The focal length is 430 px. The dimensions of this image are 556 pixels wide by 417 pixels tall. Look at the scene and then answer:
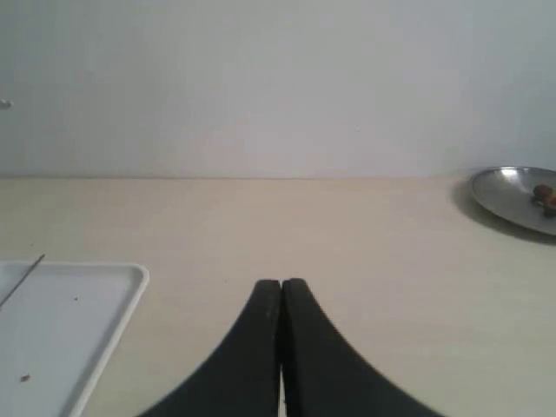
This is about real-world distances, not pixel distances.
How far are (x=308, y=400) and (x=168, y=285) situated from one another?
406 millimetres

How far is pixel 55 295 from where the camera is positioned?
431 millimetres

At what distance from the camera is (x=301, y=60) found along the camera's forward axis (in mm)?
593

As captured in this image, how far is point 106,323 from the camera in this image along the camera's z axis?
1.302 feet

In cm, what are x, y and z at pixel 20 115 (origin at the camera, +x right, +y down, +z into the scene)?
(-37.8, -11.3, 63.7)

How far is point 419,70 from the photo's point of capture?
1.963 ft

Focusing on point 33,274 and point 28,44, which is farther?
point 28,44

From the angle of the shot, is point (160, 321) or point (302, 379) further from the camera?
point (160, 321)

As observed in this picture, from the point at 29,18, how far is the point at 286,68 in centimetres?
34.4

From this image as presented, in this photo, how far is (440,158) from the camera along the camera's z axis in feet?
2.18

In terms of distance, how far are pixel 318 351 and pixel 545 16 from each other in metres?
0.65

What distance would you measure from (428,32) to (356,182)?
232mm

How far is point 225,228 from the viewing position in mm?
547

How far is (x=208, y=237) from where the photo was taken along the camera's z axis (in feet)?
1.74

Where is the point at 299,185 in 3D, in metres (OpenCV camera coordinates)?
(0.035, -0.010, 0.661)

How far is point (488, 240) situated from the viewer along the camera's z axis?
524 mm

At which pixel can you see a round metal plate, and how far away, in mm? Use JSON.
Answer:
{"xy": [508, 195], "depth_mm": 621}

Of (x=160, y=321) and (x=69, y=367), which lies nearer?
(x=69, y=367)
